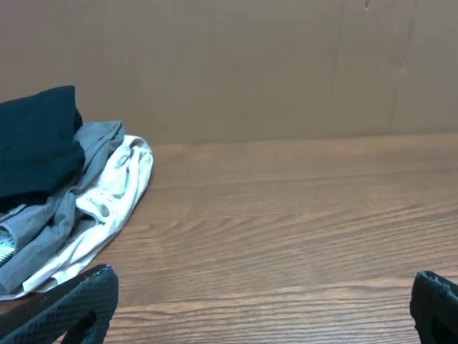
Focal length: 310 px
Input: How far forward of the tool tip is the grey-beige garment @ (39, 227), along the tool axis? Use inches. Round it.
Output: 7 inches
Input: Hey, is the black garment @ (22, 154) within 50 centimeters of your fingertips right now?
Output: yes
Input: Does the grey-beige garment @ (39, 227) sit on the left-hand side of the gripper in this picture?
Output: yes
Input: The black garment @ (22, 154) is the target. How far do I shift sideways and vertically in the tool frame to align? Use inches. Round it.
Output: left by 10 inches and down by 2 inches
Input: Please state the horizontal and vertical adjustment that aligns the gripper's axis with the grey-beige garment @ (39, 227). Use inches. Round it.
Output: left by 9 inches and down by 4 inches
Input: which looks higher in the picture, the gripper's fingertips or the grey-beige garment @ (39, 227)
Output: the grey-beige garment @ (39, 227)
